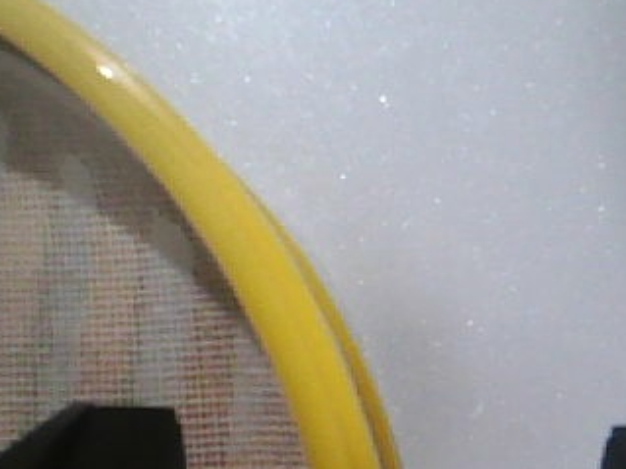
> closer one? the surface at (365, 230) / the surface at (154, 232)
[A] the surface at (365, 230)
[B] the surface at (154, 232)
B
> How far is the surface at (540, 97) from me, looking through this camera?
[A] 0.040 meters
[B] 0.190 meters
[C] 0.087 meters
B
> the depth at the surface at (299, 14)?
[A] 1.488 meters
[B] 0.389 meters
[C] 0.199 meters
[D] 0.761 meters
C
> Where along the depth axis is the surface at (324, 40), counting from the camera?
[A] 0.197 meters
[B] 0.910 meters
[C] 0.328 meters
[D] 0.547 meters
A
